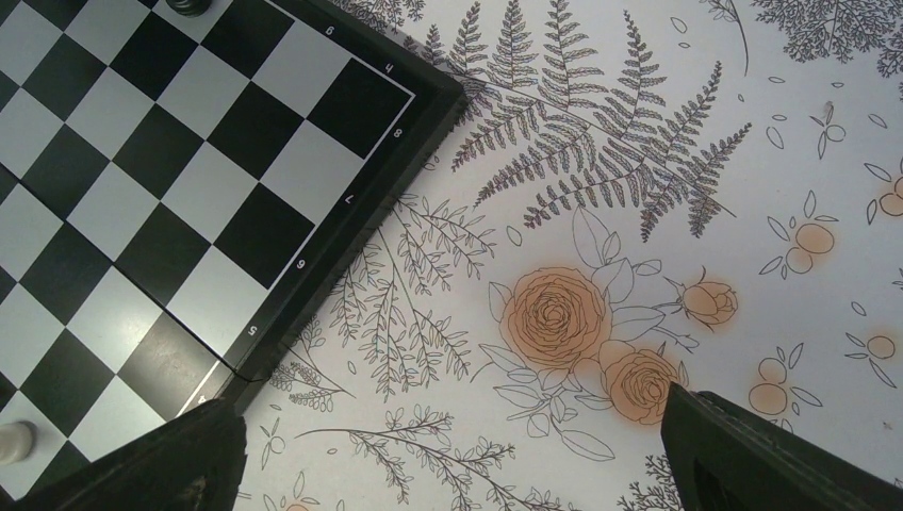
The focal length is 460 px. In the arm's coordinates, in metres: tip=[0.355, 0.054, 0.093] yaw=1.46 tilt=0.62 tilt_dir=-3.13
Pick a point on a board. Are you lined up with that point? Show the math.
Board: at (220, 135)
Going straight down, the gripper lands at: (485, 384)
Gap right in the picture ≈ -0.107 m
Gap up in the picture ≈ 0.102 m
Picture right, in the arm's axes = (cos(yaw), sin(yaw)) = (cos(1.46), sin(1.46)) = (0.111, 0.994)
Picture up, in the arm's axes = (-sin(yaw), cos(yaw)) = (-0.994, 0.111)
Move = gap right × picture right + gap up × picture up = -0.107 × (0.111, 0.994) + 0.102 × (-0.994, 0.111) = (-0.113, -0.095) m
Target = tip + move = (0.355, 0.054) + (-0.113, -0.095) = (0.242, -0.041) m
Distance to move = √((-0.113)² + (-0.095)²) = 0.148 m
Lined up (within 0.02 m)? 0.148 ≥ 0.02, so no
